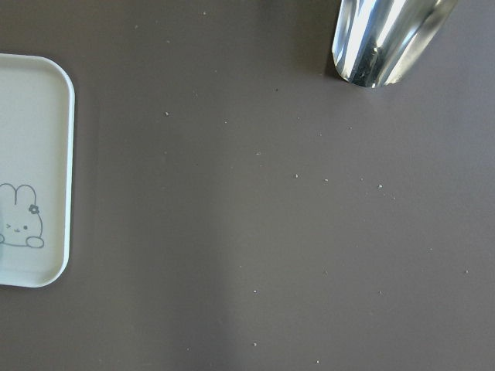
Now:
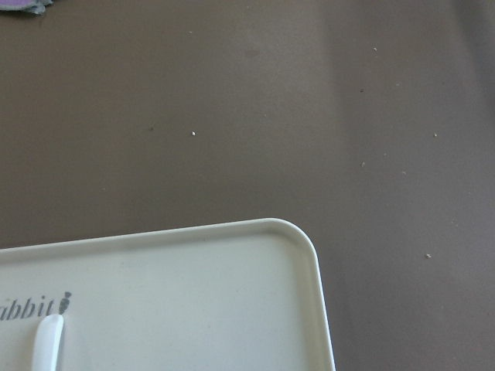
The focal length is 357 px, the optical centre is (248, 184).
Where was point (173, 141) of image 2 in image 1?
out of view
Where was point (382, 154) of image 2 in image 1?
[154, 20]
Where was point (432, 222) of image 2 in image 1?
[177, 88]
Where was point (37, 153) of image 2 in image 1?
out of view
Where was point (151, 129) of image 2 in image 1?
out of view
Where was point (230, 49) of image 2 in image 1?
out of view
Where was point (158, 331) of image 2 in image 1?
out of view
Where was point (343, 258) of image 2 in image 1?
[101, 102]
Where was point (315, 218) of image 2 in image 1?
[85, 64]
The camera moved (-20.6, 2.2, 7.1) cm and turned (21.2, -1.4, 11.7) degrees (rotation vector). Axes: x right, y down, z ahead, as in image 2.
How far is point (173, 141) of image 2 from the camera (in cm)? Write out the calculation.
In image 1: out of view, so can't triangulate
Estimated depth: about 30.8 cm
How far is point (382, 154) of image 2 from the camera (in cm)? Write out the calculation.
In image 1: (154, 20)
Lens distortion: small
With the camera's turn undone = (154, 20) rotated by (-21.2, 1.4, -11.7) degrees = (155, 181)
Disparity in x = 155 - 382 = -227 px
Pixels from centre = 155 - 248 = -93 px
Depth = (focal length * move right - pixels from centre * move ahead) / disparity = (357 * (-20.6) - (-93) * 7.1) / (-227) = (-7354.2 - (-660.3)) / (-227) = -6693.9 / (-227) = 29.5 cm
